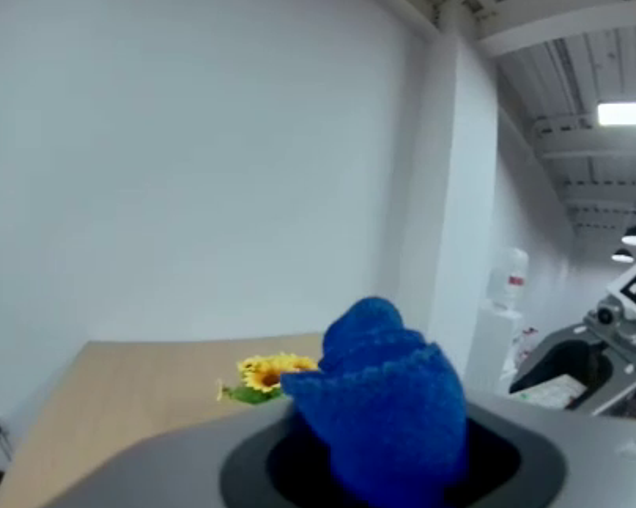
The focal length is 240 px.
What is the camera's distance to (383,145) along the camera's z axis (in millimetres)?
1062

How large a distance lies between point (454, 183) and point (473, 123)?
17.04 inches

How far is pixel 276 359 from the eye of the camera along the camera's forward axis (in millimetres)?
421

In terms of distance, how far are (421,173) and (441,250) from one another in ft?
1.39

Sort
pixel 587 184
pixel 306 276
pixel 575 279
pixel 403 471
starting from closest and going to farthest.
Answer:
pixel 403 471, pixel 306 276, pixel 587 184, pixel 575 279

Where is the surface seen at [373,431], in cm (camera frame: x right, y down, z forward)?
(1.4, 5.3, 5.9)

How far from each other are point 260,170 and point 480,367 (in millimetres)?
1683

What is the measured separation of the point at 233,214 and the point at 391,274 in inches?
30.08

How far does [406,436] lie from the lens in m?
0.06

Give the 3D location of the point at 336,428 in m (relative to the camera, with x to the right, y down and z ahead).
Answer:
(0.003, 0.055, 0.064)

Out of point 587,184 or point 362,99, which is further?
point 587,184

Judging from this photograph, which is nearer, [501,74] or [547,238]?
[501,74]

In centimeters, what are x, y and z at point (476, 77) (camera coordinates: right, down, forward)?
(86.6, -108.2, 103.4)

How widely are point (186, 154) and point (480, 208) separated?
135.4cm

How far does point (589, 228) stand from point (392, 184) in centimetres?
459.5

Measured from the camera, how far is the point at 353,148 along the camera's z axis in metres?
0.99

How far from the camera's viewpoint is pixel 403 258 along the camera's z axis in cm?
113.5

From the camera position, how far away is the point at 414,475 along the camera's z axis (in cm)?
5.3

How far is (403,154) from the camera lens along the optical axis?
3.674ft

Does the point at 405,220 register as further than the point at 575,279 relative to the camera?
No

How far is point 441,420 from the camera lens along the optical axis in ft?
0.18

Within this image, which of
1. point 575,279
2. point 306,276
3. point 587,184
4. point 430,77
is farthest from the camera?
point 575,279

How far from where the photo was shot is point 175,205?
0.72 m
